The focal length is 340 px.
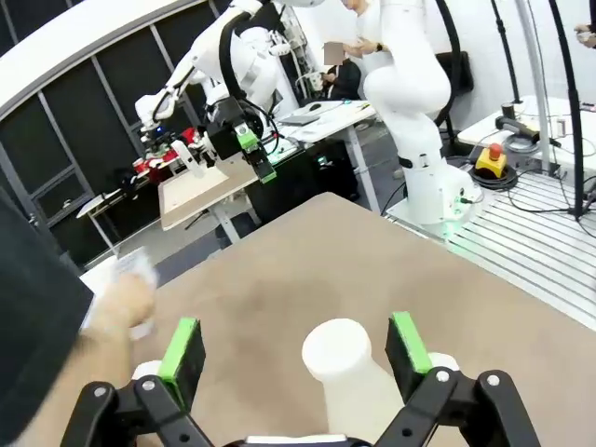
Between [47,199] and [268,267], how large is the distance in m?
4.592

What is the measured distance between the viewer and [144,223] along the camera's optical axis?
14.333 feet

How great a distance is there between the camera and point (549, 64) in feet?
5.552

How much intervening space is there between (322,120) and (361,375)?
202.4 centimetres

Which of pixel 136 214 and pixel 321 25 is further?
pixel 136 214

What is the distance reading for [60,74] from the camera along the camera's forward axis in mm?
3227

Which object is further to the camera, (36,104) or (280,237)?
(36,104)

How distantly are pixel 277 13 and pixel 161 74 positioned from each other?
186.7cm

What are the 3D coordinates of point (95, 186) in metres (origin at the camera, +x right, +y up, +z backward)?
(-2.757, 0.596, -4.019)

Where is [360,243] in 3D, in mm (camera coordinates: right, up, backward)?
(123, -26, -639)

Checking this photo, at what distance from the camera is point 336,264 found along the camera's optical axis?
0.612 metres

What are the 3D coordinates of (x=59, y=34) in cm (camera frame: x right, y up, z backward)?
(-286.2, 235.2, -281.3)

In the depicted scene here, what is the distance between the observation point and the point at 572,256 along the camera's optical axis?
1.723 feet

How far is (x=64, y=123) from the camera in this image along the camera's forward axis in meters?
3.545

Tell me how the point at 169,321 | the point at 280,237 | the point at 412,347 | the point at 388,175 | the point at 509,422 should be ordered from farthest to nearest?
1. the point at 388,175
2. the point at 280,237
3. the point at 169,321
4. the point at 412,347
5. the point at 509,422

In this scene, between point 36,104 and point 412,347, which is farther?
point 36,104

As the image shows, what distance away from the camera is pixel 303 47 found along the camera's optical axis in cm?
437.0

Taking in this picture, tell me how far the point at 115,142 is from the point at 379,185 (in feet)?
11.283

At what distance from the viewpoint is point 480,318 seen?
385mm

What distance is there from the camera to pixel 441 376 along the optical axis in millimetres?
93

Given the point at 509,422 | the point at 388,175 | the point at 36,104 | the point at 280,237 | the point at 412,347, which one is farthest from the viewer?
the point at 36,104

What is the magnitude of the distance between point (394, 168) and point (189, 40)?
3.274 meters

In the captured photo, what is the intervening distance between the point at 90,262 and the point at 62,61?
2.790 meters
